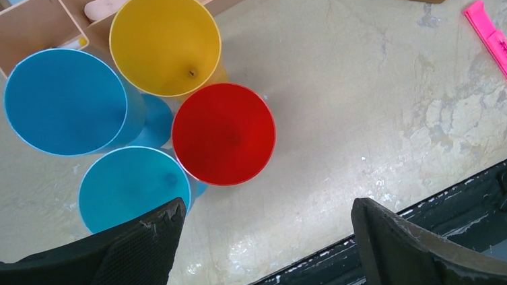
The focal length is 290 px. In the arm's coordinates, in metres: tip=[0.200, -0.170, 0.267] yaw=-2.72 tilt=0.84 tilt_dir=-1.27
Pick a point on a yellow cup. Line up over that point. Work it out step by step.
Yellow cup: pixel (165, 42)
Where the gripper would land: (257, 172)
Offset right in the image ~ -0.095 m
Offset up in the image ~ 0.133 m
Image right, in the arm's axes = (cos(yaw), sin(yaw)) = (cos(-2.72), sin(-2.72)) = (-0.912, -0.409)
Image up, in the arm's axes = (-sin(yaw), cos(yaw)) = (0.409, -0.912)
Move = offset right * image right + offset up * image up = -0.095 * (-0.912, -0.409) + 0.133 * (0.409, -0.912) = (0.141, -0.082) m
Goal = tip + move = (0.200, -0.170) + (0.141, -0.082) = (0.341, -0.252) m
Length of the move = sqrt(0.141**2 + (-0.082)**2) = 0.163 m
Lined up to begin with (within 0.02 m)? 0.163 >= 0.02, so no
